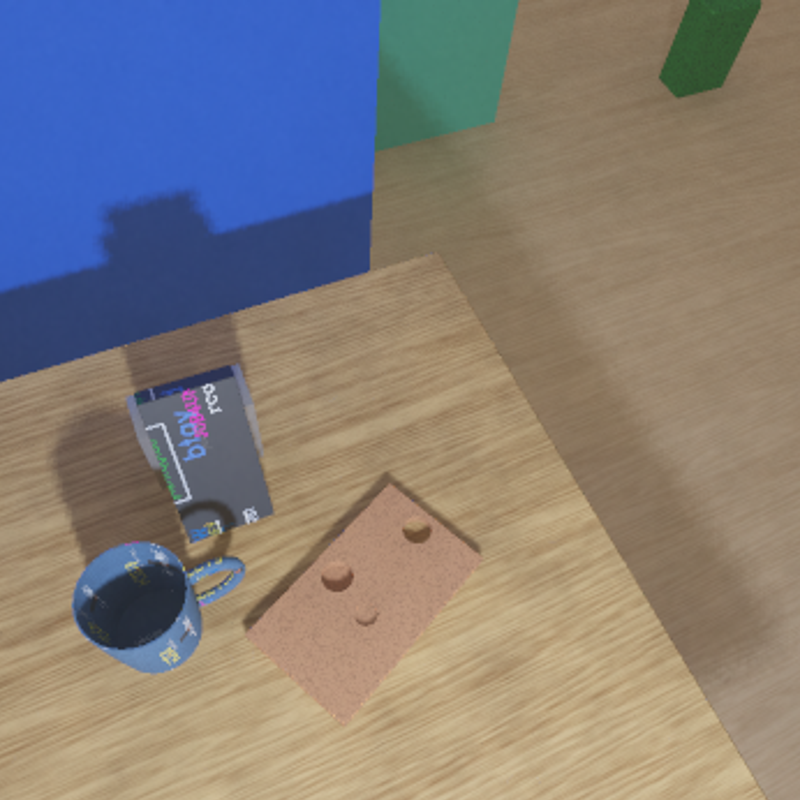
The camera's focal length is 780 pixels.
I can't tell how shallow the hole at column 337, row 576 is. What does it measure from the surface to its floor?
roughly 1 cm
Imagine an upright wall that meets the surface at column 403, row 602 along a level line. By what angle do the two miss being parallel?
roughly 90°
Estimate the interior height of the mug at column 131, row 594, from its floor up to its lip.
roughly 9 cm
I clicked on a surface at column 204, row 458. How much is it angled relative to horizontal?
roughly 65°
